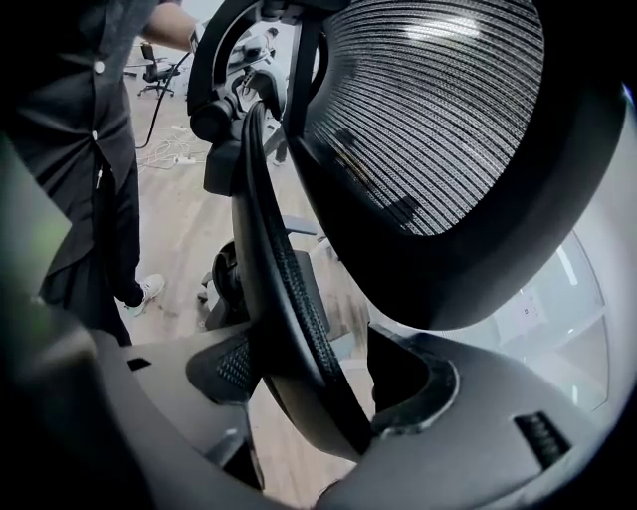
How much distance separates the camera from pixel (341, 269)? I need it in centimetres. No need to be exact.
188 centimeters

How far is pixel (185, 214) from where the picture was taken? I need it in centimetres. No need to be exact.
87 centimeters

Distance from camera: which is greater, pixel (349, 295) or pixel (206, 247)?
pixel (349, 295)

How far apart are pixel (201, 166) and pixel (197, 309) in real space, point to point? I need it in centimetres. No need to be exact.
132 centimeters

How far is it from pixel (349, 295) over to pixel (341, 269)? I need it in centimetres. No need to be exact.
34 centimeters

